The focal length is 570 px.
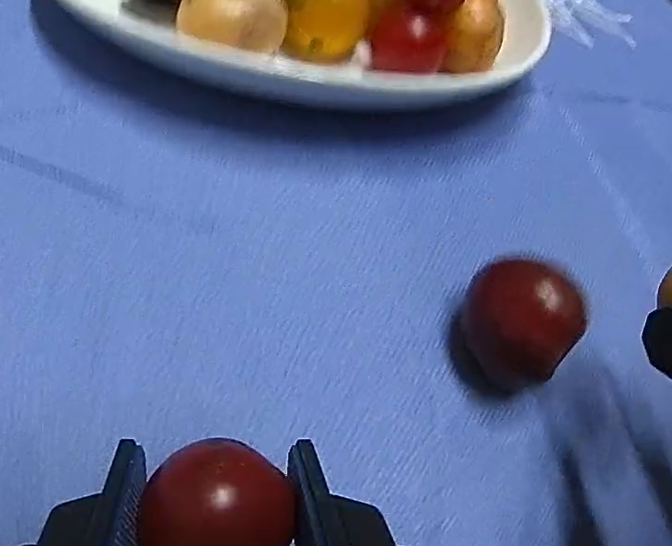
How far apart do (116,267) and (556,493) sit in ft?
0.53

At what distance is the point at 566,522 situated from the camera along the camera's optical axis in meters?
0.16

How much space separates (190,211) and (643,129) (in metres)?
0.27

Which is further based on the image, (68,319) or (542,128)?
(542,128)

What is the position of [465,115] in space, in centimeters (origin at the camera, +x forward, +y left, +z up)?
(24.9, -6.1, 7.1)

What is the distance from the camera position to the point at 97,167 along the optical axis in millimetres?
184

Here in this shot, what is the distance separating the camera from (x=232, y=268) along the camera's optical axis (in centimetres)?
17.8

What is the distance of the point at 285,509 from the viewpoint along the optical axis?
10.4 centimetres

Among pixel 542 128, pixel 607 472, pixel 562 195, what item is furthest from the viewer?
pixel 542 128

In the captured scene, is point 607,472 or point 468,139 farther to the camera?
point 468,139

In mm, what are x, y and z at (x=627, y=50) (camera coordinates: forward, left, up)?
(350, -218, 160)

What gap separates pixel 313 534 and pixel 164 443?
0.231ft

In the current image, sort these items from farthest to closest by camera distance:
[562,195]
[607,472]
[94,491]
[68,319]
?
[562,195]
[607,472]
[68,319]
[94,491]

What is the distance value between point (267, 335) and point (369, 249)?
4.9cm

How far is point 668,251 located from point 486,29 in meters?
0.14

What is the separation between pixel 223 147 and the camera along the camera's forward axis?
0.663 feet

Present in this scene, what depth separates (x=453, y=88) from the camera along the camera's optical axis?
0.20m

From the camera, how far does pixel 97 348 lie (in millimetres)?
153

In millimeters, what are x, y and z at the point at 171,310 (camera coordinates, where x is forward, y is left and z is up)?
(165, 49, -11)

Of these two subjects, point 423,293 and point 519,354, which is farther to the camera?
point 423,293

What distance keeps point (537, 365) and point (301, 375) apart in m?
0.07

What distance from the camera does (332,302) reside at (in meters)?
0.18

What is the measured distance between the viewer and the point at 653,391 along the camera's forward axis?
0.20 metres
